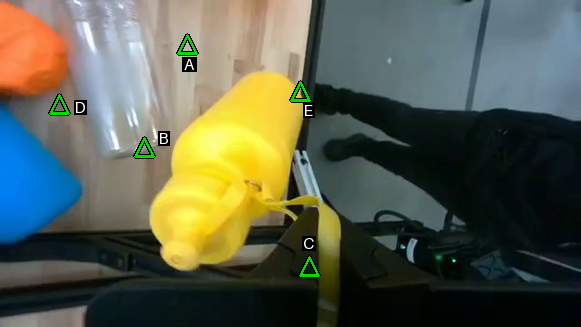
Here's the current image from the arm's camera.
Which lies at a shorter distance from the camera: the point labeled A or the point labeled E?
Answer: The point labeled A
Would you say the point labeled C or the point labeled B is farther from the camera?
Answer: The point labeled B
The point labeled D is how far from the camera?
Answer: 28.7cm
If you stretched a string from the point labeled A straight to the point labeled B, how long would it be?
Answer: 12.5cm
